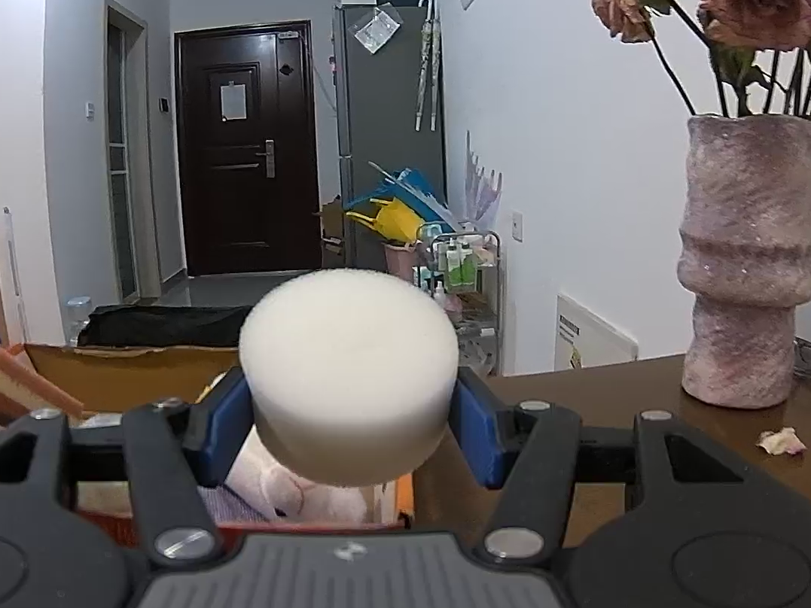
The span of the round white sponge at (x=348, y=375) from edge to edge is 0.048 meters.
